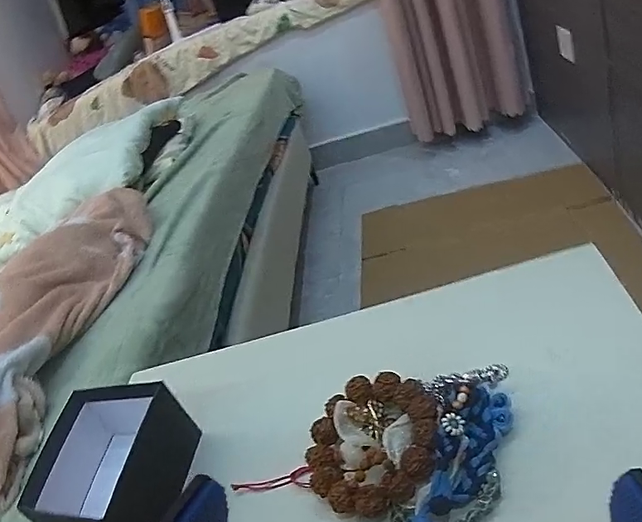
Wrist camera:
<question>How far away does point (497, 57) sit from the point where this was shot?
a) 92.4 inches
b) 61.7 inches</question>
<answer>b)</answer>
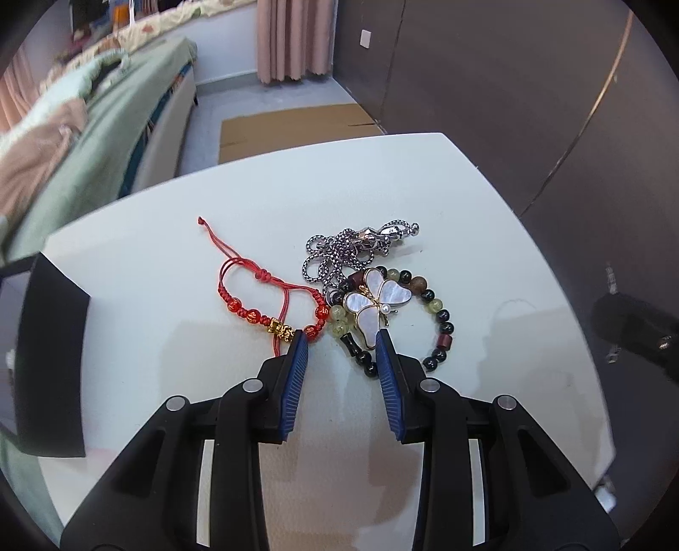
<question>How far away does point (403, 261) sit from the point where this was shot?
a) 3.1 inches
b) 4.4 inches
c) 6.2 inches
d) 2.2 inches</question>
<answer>c)</answer>
